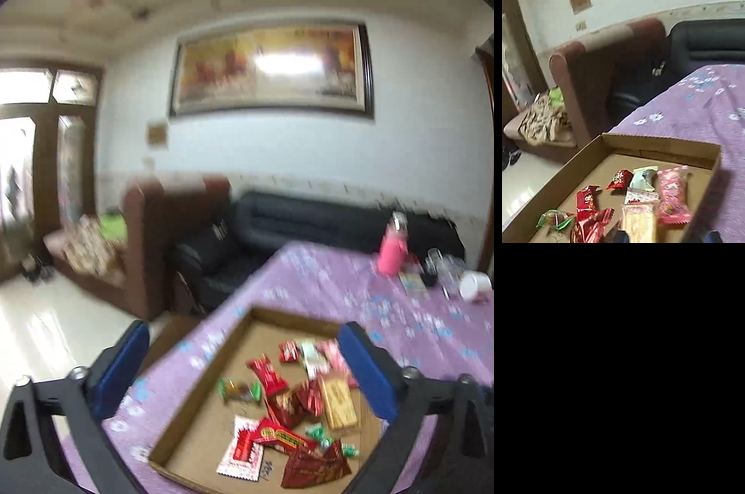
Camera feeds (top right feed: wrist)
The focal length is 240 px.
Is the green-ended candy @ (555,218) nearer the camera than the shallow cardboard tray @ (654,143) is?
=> yes
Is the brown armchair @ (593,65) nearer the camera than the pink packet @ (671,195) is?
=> no
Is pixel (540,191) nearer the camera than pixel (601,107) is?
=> yes
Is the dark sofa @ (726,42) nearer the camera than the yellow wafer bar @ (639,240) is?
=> no
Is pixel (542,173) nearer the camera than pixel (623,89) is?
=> no
